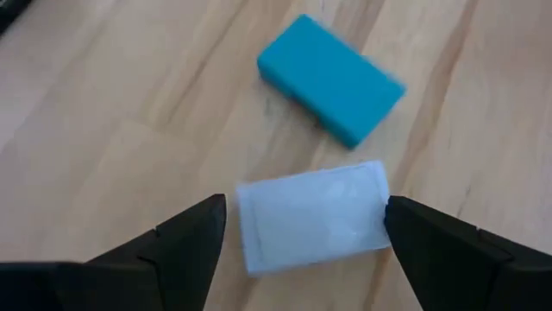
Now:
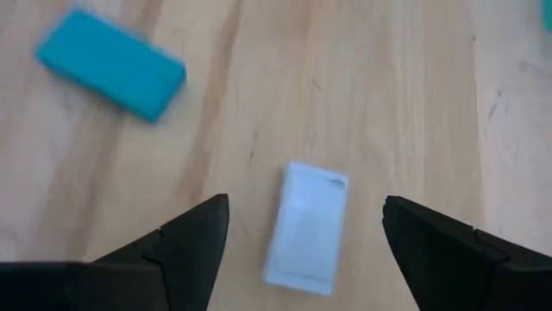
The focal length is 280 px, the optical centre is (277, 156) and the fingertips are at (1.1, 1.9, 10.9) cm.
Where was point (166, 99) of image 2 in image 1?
[374, 125]
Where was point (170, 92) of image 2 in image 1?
[381, 117]
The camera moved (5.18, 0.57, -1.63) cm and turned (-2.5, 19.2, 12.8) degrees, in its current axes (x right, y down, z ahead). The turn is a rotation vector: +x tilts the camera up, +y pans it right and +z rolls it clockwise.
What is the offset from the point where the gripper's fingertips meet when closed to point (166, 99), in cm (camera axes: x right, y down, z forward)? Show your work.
In image 1: (374, 125)
Lens distortion: small
With the camera's turn undone = (374, 125) rotated by (2.5, -19.2, -12.8) degrees = (268, 105)
Shift in x = 268 − 166 = 102 px
Pixels from centre = 268 − 277 = -9 px
Depth = (focal length × move right − pixels from centre × move ahead) ÷ shift = (280 × 5.18 − (-9) × (-1.63)) ÷ 102 = (1450.4 − 14.67) ÷ 102 = 1435.73 ÷ 102 = 14.1 cm
Right of the camera = (x − centre x) × depth ÷ focal length = (166 − 277) × 14.1 ÷ 280 = -5.6 cm
Down from the camera = (y − centre y) × depth ÷ focal length = (99 − 156) × 14.1 ÷ 280 = -2.9 cm
Offset = (right, down, depth) − fingertips = (-5.6, -2.9, 14.1) − (1.1, 1.9, 10.9) = (-6.7, -4.8, 3.2) cm
If I closed now, would that point be between the fingertips? no
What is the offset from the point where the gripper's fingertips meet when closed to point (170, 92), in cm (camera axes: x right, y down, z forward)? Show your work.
In image 1: (381, 117)
Lens distortion: small
With the camera's turn undone = (381, 117) rotated by (2.5, -19.2, -12.8) degrees = (272, 96)
Shift in x = 272 − 170 = 102 px
Pixels from centre = 272 − 277 = -5 px
Depth = (focal length × move right − pixels from centre × move ahead) ÷ shift = (280 × 5.18 − (-5) × (-1.63)) ÷ 102 = (1450.4 − 8.15) ÷ 102 = 1442.25 ÷ 102 = 14.1 cm
Right of the camera = (x − centre x) × depth ÷ focal length = (170 − 277) × 14.1 ÷ 280 = -5.4 cm
Down from the camera = (y − centre y) × depth ÷ focal length = (92 − 156) × 14.1 ÷ 280 = -3.2 cm
Offset = (right, down, depth) − fingertips = (-5.4, -3.2, 14.1) − (1.1, 1.9, 10.9) = (-6.5, -5.1, 3.2) cm
If I closed now, would that point be between the fingertips? no
